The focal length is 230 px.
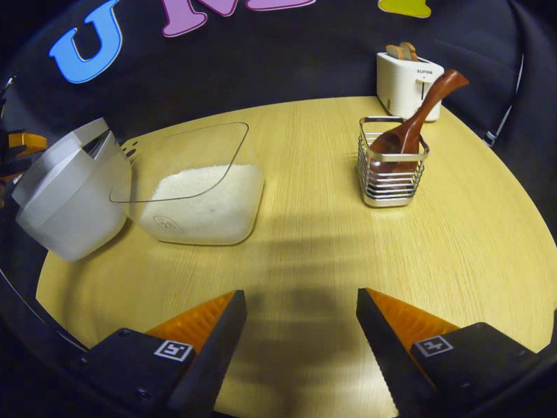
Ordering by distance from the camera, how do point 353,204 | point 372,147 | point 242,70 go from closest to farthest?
point 372,147 → point 353,204 → point 242,70

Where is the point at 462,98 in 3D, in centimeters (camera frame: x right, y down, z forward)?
(53.8, -36.9, 41.0)

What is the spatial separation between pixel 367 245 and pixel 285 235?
0.356 ft

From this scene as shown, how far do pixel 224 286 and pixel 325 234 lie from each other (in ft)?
0.50

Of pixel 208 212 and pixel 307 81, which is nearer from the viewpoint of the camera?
pixel 208 212

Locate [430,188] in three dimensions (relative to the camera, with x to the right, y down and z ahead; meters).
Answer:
(0.236, -0.035, 0.288)

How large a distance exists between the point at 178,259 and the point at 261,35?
553mm

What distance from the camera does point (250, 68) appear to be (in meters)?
0.46

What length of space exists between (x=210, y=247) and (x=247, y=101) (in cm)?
48.0

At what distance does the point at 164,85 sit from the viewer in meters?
0.47

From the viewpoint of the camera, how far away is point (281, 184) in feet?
1.19

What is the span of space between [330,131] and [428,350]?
1.534 ft

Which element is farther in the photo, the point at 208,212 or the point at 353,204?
the point at 353,204

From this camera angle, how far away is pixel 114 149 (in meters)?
0.39

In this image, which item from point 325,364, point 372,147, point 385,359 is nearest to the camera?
point 385,359

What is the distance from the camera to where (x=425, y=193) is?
285 mm

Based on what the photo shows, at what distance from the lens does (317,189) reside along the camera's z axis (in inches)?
13.36

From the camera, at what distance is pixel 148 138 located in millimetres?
608

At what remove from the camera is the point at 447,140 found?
34.8 cm

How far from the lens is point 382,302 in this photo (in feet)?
0.38

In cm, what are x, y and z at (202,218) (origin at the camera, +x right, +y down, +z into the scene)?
(-8.8, 1.3, 24.6)

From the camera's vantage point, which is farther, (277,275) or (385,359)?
(277,275)

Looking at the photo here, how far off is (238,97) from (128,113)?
36.6cm
